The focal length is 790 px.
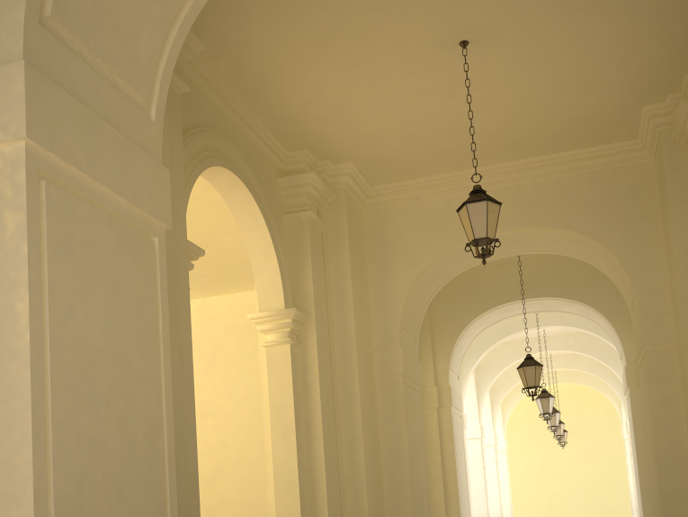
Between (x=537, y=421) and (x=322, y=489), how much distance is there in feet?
94.0

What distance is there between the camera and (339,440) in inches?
431

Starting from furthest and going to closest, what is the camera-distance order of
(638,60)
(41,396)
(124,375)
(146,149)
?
(638,60) → (146,149) → (124,375) → (41,396)

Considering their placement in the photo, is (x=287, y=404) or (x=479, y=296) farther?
(x=479, y=296)

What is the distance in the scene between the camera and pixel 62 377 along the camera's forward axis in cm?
423

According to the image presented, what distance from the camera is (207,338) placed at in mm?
18390

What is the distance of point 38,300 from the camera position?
4187mm

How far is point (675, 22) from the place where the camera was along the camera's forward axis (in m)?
9.19

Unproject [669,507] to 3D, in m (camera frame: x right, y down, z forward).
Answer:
(4.57, 3.43, 10.43)

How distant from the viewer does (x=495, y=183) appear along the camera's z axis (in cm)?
1250

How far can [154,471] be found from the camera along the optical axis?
4.88 m

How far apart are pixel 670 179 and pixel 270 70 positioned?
17.8 feet

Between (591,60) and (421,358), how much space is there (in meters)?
8.18

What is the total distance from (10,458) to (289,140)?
311 inches

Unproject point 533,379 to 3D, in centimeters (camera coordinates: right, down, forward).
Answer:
(348, 218, 1419)

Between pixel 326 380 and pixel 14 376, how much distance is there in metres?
7.17

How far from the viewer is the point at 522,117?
11066 mm

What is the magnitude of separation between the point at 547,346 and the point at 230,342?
11322 mm

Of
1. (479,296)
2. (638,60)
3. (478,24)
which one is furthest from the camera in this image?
(479,296)

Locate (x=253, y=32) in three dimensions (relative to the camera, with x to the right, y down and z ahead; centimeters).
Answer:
(-94, -231, 898)

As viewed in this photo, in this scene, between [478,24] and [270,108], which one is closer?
[478,24]

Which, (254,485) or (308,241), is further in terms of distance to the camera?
(254,485)

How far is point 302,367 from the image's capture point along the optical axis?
35.4 feet
